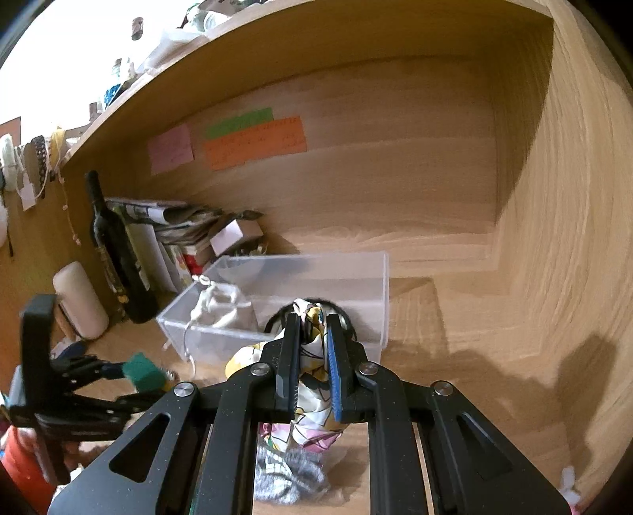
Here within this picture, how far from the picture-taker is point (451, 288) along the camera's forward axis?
32.2cm

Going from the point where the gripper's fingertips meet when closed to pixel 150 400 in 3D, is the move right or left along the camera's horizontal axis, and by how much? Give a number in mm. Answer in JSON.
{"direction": "left", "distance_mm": 147}

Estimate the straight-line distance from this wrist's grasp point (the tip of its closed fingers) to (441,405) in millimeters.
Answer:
83

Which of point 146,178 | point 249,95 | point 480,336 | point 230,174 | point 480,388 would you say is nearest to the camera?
point 480,388

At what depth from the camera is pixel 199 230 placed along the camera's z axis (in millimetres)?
399

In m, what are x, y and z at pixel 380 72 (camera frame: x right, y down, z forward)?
(0.105, -0.286, 0.274)

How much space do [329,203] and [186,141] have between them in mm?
322

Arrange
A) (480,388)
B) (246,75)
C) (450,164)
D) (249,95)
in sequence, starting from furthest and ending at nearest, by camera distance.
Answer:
(249,95) > (450,164) > (246,75) > (480,388)

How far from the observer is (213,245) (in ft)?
1.363

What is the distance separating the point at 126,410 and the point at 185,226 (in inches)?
12.50

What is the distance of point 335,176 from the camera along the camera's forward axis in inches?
14.95

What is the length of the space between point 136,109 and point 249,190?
0.258 m

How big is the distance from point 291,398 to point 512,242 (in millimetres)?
369

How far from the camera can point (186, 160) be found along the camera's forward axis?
1.421 ft

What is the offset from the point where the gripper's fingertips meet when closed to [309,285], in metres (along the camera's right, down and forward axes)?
(-0.004, -0.003, 0.227)

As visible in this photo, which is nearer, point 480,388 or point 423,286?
point 480,388

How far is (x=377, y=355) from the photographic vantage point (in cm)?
18.1

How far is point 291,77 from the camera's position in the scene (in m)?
0.308

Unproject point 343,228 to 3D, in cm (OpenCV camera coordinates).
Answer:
(5.6, -6.0, 41.9)

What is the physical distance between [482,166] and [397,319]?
276 millimetres

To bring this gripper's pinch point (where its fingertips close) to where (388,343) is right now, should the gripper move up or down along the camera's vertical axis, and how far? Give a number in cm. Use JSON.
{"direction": "down", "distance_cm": 5.6}

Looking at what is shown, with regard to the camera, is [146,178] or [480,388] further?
[146,178]

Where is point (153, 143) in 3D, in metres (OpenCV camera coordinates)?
(-0.364, -0.275, 0.428)

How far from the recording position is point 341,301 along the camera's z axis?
351mm

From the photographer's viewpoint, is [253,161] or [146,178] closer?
[253,161]

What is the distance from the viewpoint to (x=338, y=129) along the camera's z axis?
34.0 centimetres

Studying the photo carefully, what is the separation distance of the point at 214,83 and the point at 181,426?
14.27 inches
